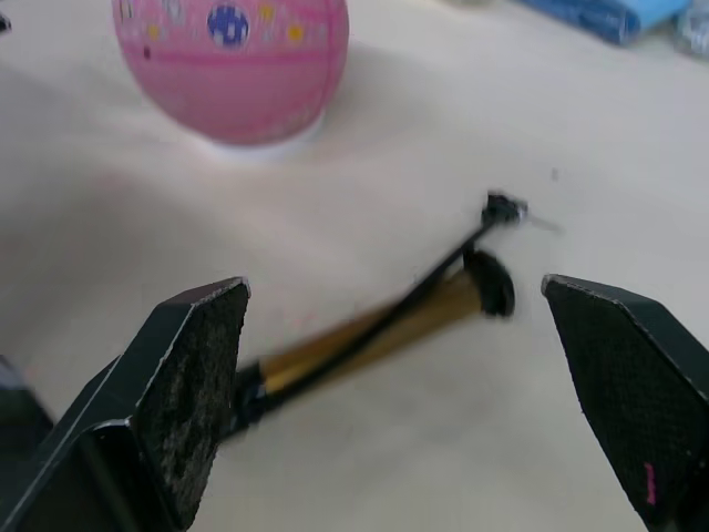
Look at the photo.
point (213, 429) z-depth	7.6 cm
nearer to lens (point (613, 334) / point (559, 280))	point (613, 334)
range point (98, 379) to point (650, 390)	8.2 cm
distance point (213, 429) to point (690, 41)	53.7 cm
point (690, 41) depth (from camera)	40.9 cm
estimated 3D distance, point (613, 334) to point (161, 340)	7.6 cm
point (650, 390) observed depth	6.6 cm
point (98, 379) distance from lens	6.1 cm
